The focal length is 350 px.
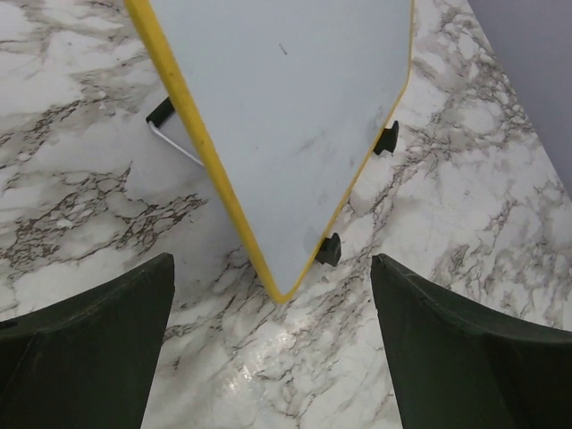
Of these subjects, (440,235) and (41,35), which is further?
(440,235)

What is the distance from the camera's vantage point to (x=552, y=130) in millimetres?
573

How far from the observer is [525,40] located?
554 mm

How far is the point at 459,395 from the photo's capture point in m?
0.073

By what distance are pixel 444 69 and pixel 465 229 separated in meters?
0.225

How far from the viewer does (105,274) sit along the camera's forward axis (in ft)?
0.715

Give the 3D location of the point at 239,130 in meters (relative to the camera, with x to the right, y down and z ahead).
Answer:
(-0.021, -0.037, 0.148)

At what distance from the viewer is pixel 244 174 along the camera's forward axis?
15.9 cm

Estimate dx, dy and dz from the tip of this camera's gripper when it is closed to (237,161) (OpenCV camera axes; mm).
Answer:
(-16, -44, 3)

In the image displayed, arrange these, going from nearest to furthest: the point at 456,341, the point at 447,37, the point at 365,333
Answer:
the point at 456,341 < the point at 365,333 < the point at 447,37

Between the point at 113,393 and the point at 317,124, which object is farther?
the point at 317,124

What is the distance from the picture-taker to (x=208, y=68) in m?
0.124

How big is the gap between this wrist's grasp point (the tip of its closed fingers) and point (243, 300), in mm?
119

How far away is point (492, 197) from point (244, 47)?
1.395ft

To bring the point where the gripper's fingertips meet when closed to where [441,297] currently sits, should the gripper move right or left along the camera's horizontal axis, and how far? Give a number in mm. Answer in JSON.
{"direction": "right", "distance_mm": 48}

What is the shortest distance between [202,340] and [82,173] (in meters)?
0.135

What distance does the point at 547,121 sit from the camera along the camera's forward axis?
57.4cm

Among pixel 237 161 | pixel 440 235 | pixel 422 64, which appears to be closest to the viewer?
pixel 237 161

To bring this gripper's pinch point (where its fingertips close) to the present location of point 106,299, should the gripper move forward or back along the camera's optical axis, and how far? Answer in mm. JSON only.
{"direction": "back", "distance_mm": 57}

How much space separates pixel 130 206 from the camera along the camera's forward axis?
235 mm

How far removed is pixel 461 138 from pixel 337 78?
0.980 ft

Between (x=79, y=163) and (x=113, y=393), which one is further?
(x=79, y=163)

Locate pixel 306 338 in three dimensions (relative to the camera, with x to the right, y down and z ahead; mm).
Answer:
(14, 94, 274)

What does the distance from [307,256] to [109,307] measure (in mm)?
170

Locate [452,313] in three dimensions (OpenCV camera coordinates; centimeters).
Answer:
(3.9, 2.3, 8.3)

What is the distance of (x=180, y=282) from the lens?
0.784 feet

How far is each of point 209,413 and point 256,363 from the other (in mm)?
44
